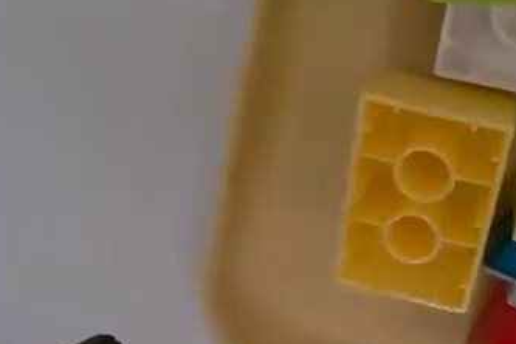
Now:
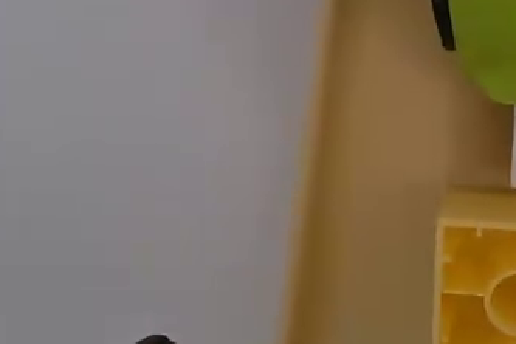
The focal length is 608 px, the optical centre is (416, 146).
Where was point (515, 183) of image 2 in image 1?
[437, 72]
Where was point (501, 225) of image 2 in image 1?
[415, 107]
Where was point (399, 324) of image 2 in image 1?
[329, 176]
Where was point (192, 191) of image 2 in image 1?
[156, 33]
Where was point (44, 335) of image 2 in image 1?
[20, 141]
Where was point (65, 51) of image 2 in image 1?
out of view
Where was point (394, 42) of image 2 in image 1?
out of view
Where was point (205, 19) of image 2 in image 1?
out of view
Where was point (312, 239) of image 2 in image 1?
[260, 92]
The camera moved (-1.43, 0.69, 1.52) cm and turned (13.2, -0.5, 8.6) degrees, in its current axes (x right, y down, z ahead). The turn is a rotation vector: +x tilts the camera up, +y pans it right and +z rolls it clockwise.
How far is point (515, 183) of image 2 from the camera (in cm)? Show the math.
Match in image 1: (437, 72)
Lens distortion: small
Without the rotation = (437, 72) rotated by (-13.2, 0.5, -8.6) degrees = (442, 209)
Parallax in x = 442 - 515 = -73 px
Pixels from centre = 442 - 416 = 26 px
Depth = (focal length × move right - pixels from centre × move ahead) / parallax = (608 × (-1.43) - 26 × 1.52) / (-73) = (-869.44 - 39.52) / (-73) = -908.96 / (-73) = 12.5 cm
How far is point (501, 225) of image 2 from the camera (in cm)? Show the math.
Match in image 1: (415, 107)
Lens distortion: small
Without the rotation = (415, 107) rotated by (-13.2, 0.5, -8.6) degrees = (425, 248)
Parallax in x = 425 - 501 = -76 px
Pixels from centre = 425 - 416 = 9 px
Depth = (focal length × move right - pixels from centre × move ahead) / parallax = (608 × (-1.43) - 9 × 1.52) / (-76) = (-869.44 - 13.68) / (-76) = -883.12 / (-76) = 11.6 cm
